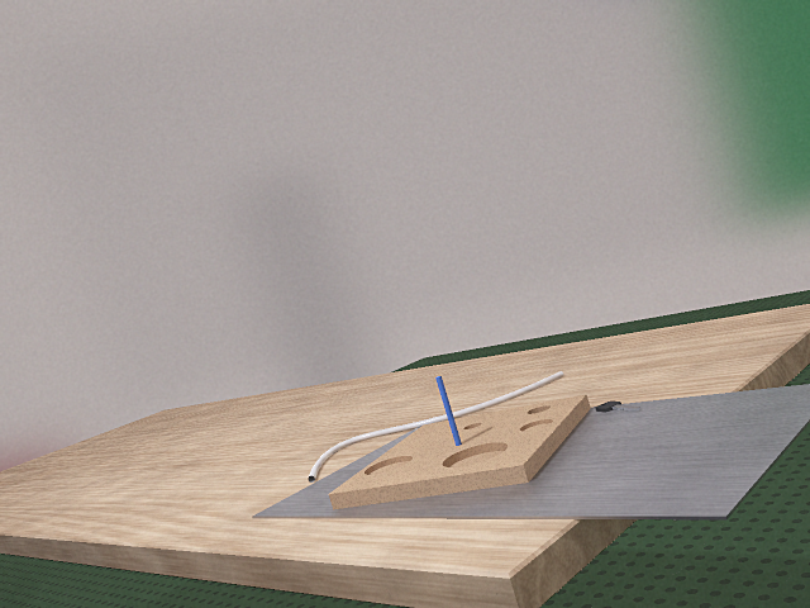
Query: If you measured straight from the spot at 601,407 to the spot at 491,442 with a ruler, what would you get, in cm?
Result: 11 centimeters
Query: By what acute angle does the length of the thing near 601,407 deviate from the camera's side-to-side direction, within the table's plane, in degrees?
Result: 68 degrees
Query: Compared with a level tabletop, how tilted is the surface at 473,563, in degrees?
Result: 0 degrees
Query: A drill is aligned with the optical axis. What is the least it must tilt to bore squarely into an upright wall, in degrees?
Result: 3 degrees
